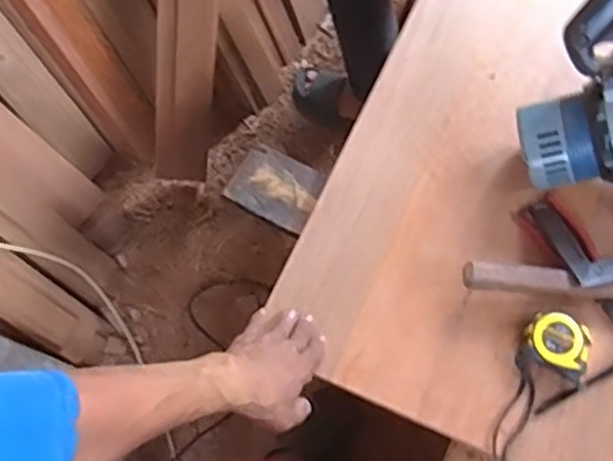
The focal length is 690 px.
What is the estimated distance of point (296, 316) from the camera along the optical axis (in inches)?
30.96

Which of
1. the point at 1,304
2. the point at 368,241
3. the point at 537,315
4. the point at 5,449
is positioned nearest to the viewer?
the point at 5,449

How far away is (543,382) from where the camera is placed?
746 mm

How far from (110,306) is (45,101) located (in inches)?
17.46

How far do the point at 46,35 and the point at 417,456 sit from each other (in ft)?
3.567

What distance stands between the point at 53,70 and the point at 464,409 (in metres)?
1.118

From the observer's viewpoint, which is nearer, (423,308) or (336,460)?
(423,308)

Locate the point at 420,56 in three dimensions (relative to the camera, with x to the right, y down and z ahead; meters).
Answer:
(0.151, -0.229, 0.902)

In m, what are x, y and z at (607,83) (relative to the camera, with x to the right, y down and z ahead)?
(0.320, -0.156, 0.708)

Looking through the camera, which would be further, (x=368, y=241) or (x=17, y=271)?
(x=17, y=271)

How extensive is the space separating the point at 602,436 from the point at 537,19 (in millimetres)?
548

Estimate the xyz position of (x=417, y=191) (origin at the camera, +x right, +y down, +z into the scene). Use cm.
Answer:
(13.8, -4.9, 84.1)

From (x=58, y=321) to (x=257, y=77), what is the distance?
27.63 inches

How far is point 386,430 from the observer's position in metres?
1.295

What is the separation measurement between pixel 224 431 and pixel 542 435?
757 millimetres

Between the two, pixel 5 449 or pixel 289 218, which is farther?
pixel 289 218

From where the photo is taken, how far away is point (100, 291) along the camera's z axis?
144.6cm

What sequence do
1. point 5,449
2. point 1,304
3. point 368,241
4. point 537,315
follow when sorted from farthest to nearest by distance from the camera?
point 1,304 > point 368,241 > point 537,315 > point 5,449

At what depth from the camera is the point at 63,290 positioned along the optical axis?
1.400 meters

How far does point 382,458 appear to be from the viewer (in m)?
1.286

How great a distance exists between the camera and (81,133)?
1.536 metres

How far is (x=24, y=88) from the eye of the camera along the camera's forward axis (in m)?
1.441

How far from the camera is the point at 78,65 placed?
1.465m
